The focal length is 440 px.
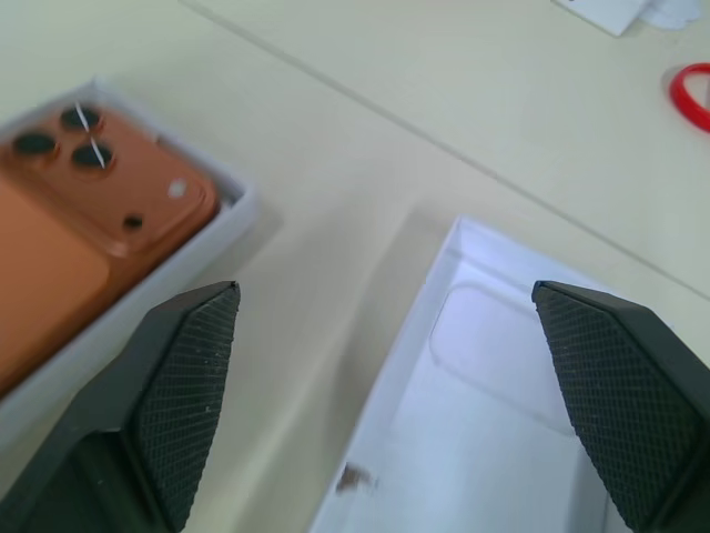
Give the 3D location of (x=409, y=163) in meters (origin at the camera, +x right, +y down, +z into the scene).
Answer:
(0.032, -0.054, 0.233)

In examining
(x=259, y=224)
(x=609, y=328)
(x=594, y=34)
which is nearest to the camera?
(x=609, y=328)

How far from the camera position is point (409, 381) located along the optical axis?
0.168 meters

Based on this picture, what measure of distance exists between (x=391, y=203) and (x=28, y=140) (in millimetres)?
152

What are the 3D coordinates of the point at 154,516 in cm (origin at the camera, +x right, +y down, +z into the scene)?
(-2.8, 3.6, 6.2)

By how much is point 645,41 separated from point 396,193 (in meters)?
0.293

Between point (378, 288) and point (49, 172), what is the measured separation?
0.442 feet

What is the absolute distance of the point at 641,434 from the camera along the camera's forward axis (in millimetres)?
66

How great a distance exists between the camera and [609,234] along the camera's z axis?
23.2 centimetres

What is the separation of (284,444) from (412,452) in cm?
4.5

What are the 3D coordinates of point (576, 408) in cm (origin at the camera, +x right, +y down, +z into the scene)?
(4.4, 2.7, 8.4)

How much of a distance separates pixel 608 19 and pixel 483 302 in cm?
31.3

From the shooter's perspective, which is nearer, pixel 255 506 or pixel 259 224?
pixel 255 506

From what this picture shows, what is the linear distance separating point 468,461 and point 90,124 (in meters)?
0.194

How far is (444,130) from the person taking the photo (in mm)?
252

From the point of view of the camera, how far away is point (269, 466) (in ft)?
0.476

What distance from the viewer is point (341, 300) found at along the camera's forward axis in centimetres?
18.3

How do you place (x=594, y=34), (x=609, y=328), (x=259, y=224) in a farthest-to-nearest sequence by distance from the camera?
1. (x=594, y=34)
2. (x=259, y=224)
3. (x=609, y=328)

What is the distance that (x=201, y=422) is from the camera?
2.97 inches

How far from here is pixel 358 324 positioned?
0.179m

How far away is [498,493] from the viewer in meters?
0.154

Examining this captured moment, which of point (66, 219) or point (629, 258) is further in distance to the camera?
point (629, 258)
